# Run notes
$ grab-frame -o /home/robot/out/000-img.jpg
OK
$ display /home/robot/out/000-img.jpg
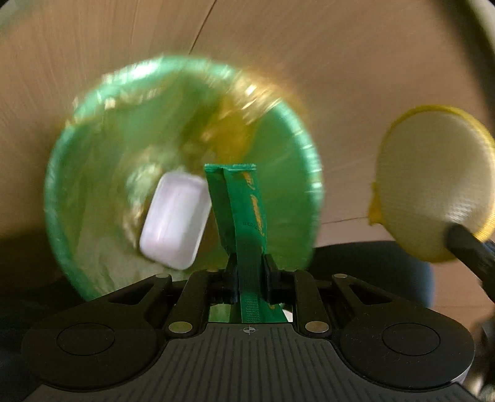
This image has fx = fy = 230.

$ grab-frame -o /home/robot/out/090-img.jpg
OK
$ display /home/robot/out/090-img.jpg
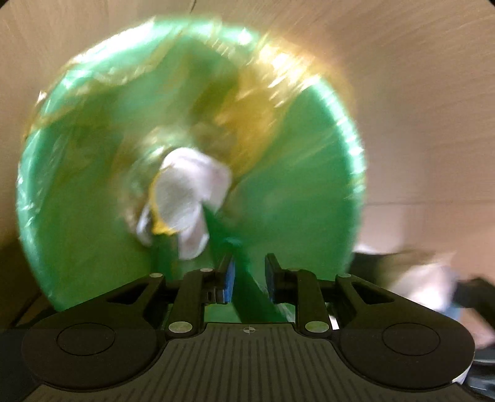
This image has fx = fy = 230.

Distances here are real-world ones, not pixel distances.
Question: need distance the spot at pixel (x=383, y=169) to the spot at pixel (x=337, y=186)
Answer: ~0.102 m.

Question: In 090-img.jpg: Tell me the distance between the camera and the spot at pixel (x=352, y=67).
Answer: ~0.156 m.

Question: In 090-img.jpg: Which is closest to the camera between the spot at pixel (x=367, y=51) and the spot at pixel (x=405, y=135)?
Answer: The spot at pixel (x=367, y=51).

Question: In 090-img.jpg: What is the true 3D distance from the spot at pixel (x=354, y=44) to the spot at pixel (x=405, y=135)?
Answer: ~0.119 m.

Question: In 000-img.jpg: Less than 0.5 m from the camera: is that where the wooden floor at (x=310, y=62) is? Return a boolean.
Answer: True

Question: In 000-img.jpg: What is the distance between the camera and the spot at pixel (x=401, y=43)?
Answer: ~0.136 m.

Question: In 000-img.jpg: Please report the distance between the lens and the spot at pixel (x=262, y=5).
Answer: ~0.158 m.

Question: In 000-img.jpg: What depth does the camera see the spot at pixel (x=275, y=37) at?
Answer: ~0.189 m.

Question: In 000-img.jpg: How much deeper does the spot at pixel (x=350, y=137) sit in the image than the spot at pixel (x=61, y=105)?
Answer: ~0.132 m.

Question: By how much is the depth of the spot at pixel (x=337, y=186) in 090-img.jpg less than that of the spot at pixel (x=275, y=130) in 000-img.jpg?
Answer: 0.051 m.

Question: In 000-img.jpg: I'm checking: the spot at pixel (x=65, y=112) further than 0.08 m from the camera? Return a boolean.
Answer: True

